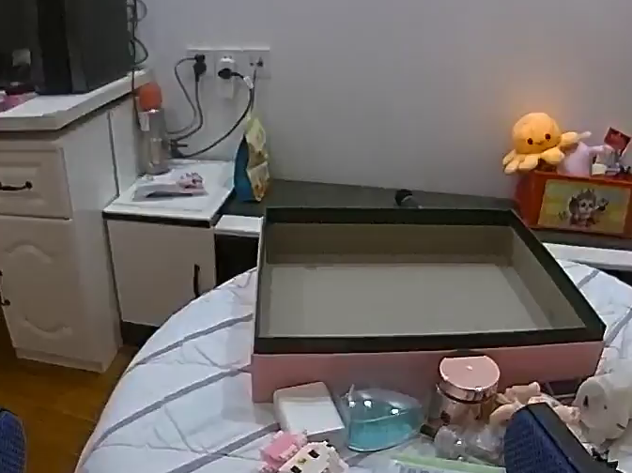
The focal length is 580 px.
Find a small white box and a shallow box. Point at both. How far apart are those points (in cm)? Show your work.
Small white box: at (307, 409), depth ≈ 38.8 cm
Shallow box: at (364, 295), depth ≈ 55.2 cm
Offset in the image plane ≈ 9.4 cm
Depth offset = 55.2 − 38.8 = 16.4 cm
Straight-line distance = √(offset in the image plane² + depth offset²) = √(9.4² + 16.4²) = 18.9 cm
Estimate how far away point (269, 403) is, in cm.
42.2
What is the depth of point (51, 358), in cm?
154.9
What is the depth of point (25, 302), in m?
1.471
